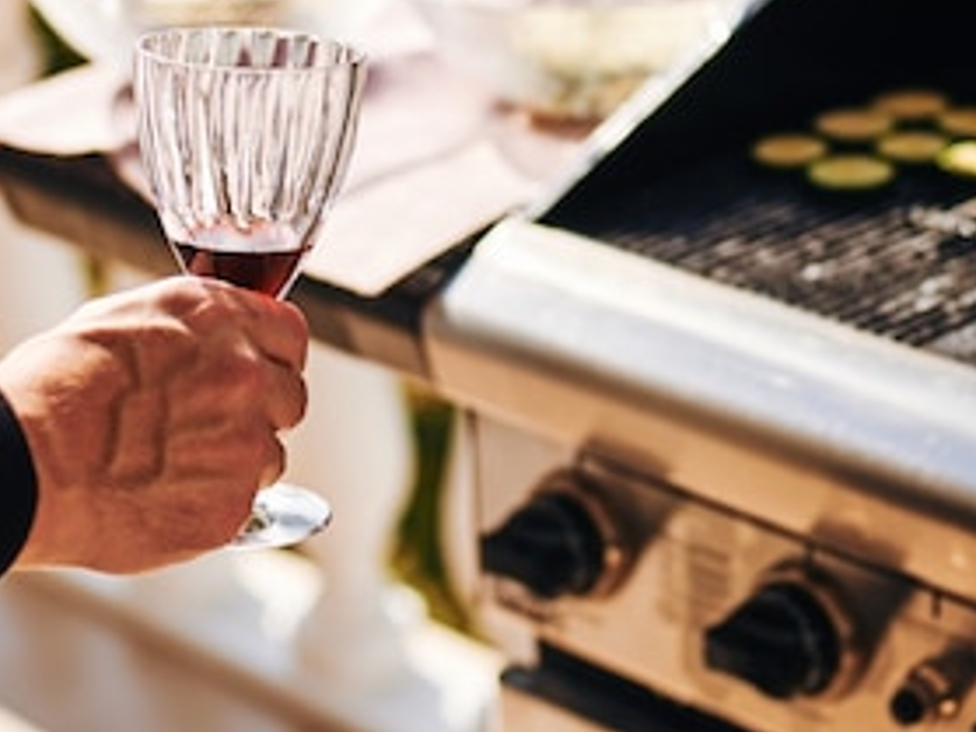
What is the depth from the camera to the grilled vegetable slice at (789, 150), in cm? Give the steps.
Edge pixels: (751, 150), (828, 150)
Physical size across the line of sight ≈ 5.3 cm
Size in pixels = 828 − 751 = 77 px
Focal length ≈ 2940 px
Distance = focal length × physical size ÷ size in pixels = 2940 × 5.3 ÷ 77 = 202.4 cm
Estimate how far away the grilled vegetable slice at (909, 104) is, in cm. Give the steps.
Edge pixels: (870, 104), (949, 104)
Physical size across the line of sight ≈ 5.6 cm
Size in pixels = 949 − 870 = 79 px
Distance = focal length × physical size ÷ size in pixels = 2940 × 5.6 ÷ 79 = 208.4 cm
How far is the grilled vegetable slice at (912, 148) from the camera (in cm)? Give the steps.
Edge pixels: (876, 146), (947, 146)
Physical size across the line of sight ≈ 4.8 cm
Size in pixels = 947 − 876 = 71 px
Distance = focal length × physical size ÷ size in pixels = 2940 × 4.8 ÷ 71 = 198.8 cm
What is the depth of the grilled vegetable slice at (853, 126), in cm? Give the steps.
Edge pixels: (815, 126), (892, 122)
Physical size across the line of sight ≈ 5.4 cm
Size in pixels = √((892 − 815)² + (126 − 122)²) = 77 px
Distance = focal length × physical size ÷ size in pixels = 2940 × 5.4 ÷ 77 = 206.2 cm
